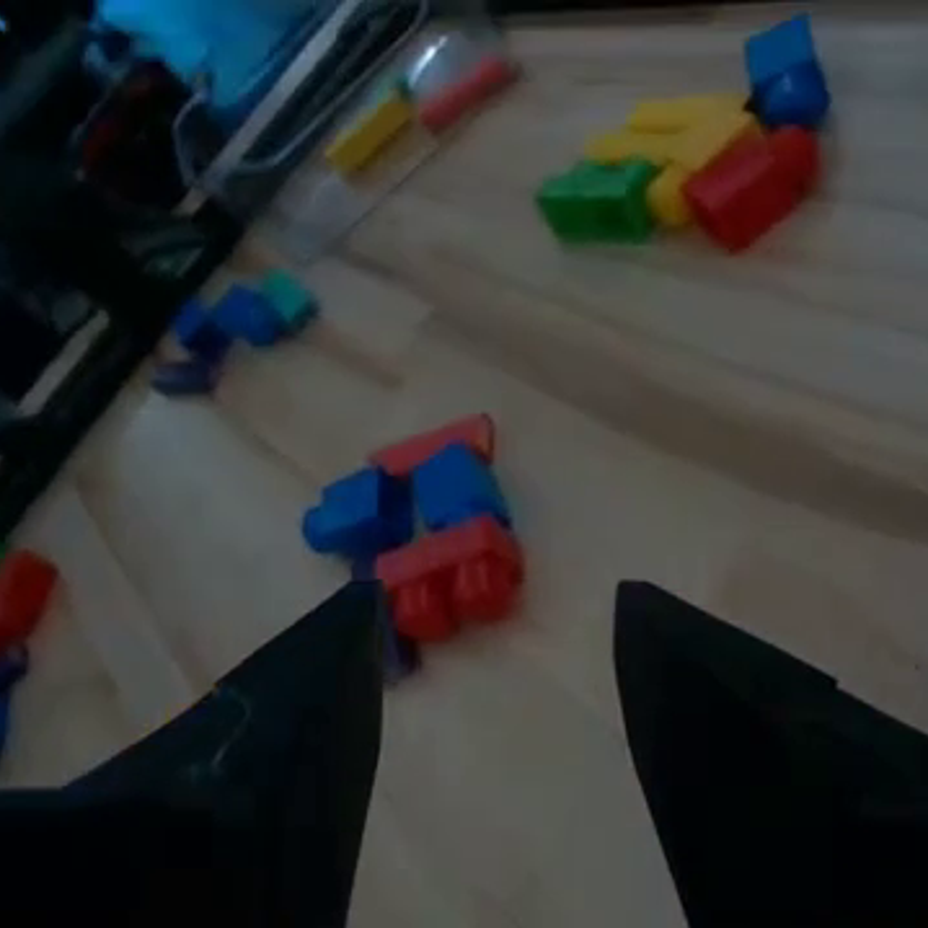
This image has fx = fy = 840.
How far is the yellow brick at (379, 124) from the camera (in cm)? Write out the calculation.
Physical size ≈ 7.5 cm
Opposite edges: (335, 164), (404, 102)
Apparent size = √((404 - 335)² + (164 - 102)²) = 93 px
Depth = focal length · physical size / apparent size = 840 · 7.5 / 93 = 67.7 cm
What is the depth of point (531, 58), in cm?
62.1
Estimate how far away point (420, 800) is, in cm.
36.8
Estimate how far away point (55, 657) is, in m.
0.601
